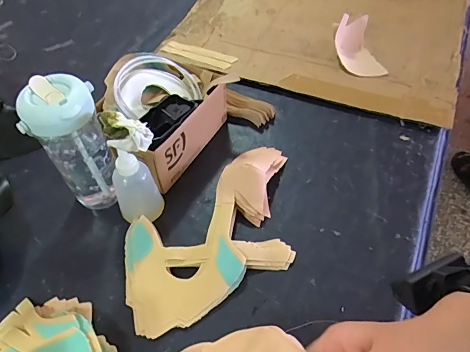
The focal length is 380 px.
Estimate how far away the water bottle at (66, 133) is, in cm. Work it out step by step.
Edge pixels: (54, 73), (92, 209)
Actual size ≈ 20.5 cm
Apparent size = √((92 - 54)² + (209 - 73)²) = 141 px
Depth = focal length · actual size / apparent size = 380 · 20.5 / 141 = 55.2 cm
